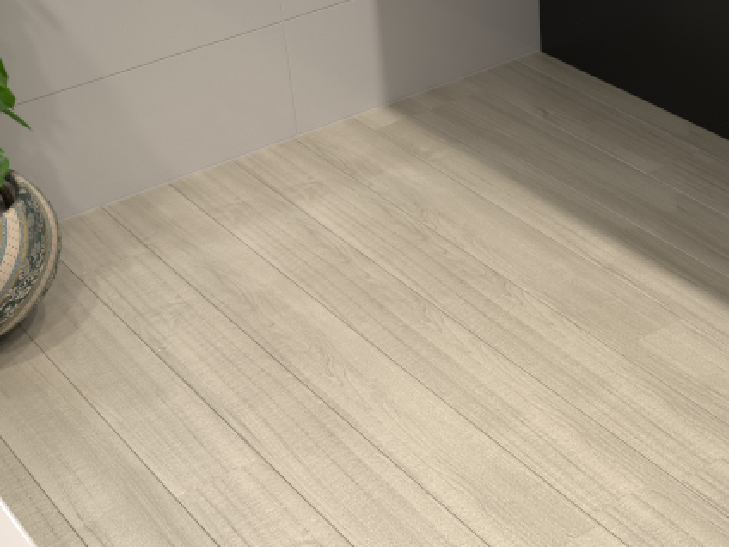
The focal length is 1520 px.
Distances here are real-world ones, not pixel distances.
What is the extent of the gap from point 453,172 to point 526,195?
19 cm

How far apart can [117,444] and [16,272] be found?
0.38 metres

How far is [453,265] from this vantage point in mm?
2977

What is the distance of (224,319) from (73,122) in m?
0.60

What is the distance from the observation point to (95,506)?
245cm

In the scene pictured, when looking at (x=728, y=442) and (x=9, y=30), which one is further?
(x=9, y=30)

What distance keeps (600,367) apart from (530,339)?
0.15 m

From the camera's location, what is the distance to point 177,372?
2.75 m

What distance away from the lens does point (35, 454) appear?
2.58m

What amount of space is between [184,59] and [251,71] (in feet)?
0.56

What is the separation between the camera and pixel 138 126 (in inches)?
129

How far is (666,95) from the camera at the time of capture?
11.3 ft

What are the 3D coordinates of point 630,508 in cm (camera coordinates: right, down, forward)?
(41, 36, 233)

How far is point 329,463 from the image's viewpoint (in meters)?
2.49

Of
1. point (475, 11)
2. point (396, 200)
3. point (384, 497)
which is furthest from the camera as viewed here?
point (475, 11)

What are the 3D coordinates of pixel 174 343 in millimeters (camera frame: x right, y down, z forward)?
(-349, 129, 2831)

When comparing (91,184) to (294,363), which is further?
(91,184)

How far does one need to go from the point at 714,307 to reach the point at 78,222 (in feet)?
4.43

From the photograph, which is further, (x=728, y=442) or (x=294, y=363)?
(x=294, y=363)

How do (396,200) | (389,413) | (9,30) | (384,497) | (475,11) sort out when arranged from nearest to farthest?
(384,497)
(389,413)
(9,30)
(396,200)
(475,11)

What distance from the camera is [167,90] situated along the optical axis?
129 inches

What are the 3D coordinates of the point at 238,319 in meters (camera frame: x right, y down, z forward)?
(-0.24, 0.09, 2.88)

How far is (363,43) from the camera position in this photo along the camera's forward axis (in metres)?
3.51
